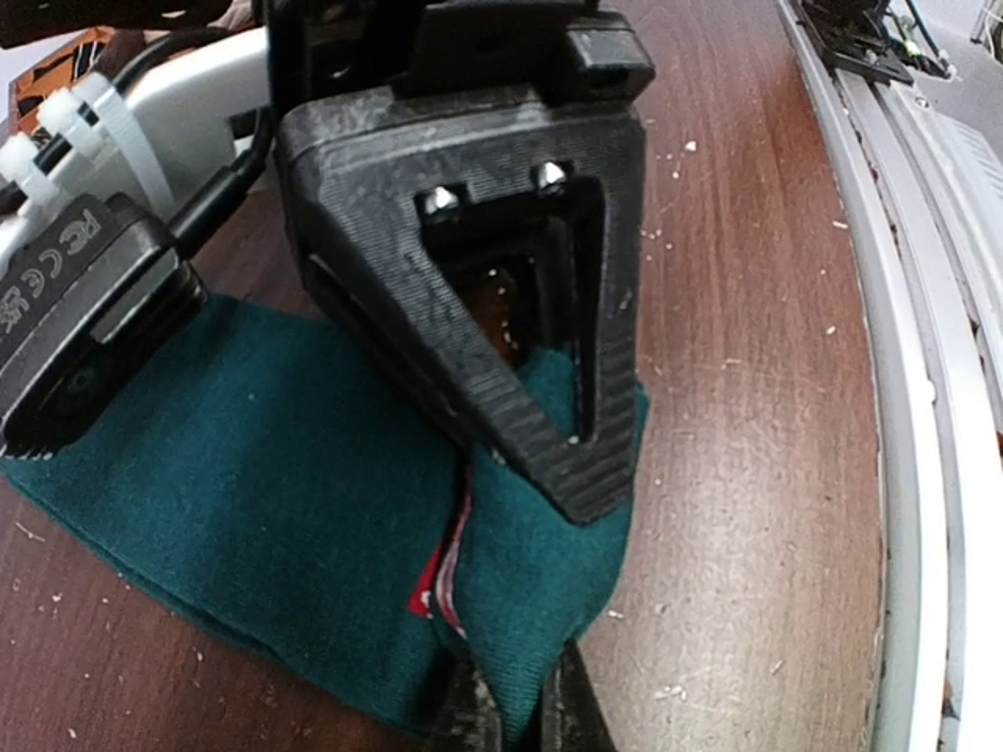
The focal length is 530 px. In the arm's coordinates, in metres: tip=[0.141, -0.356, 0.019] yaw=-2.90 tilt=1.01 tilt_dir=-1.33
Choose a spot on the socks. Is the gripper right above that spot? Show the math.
Socks: pixel (267, 470)
Spot straight below the gripper: (521, 659)
Offset right in the picture ≈ -0.065 m
Offset up in the picture ≈ 0.043 m
Picture right, in the arm's axes = (cos(yaw), sin(yaw)) = (cos(-2.90), sin(-2.90)) = (-0.971, -0.239)
Picture up, in the arm's axes = (-sin(yaw), cos(yaw)) = (0.239, -0.971)
Move = offset right * picture right + offset up * picture up = -0.065 * (-0.971, -0.239) + 0.043 * (0.239, -0.971) = (0.073, -0.026) m
Target = tip + move = (0.141, -0.356) + (0.073, -0.026) = (0.214, -0.382) m
Distance to move = sqrt(0.073^2 + (-0.026)^2) = 0.077 m
Lined up (within 0.02 m)? 0.077 >= 0.02, so no
